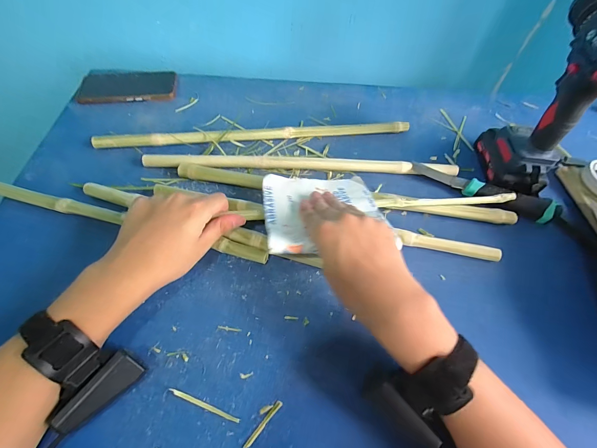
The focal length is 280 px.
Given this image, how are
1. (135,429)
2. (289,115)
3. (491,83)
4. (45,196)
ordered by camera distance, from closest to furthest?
(135,429), (45,196), (289,115), (491,83)

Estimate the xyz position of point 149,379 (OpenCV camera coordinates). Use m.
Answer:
(-0.144, 0.150, 0.277)

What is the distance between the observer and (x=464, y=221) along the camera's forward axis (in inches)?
16.22

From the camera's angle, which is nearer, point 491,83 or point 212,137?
point 212,137

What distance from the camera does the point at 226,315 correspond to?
0.315 meters

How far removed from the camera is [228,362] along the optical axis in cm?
29.0

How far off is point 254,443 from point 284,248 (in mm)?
177

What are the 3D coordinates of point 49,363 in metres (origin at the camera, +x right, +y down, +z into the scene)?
(-0.195, 0.109, 0.223)

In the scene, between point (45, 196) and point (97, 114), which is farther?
point (97, 114)

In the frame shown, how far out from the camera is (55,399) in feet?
0.784

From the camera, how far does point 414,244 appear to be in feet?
1.213

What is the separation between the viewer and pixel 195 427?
259mm

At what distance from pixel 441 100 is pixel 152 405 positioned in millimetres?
666

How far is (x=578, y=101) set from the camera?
338mm

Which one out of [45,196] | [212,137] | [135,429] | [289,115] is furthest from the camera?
[289,115]

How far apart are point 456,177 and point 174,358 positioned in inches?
17.42

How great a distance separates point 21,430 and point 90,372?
0.177 ft

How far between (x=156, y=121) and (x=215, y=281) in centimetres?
31.1

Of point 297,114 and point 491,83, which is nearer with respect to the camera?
point 297,114

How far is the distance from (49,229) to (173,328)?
0.711 feet

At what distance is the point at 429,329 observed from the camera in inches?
9.17

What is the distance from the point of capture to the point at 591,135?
534mm

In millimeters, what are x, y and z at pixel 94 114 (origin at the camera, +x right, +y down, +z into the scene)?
(-343, -184, 479)
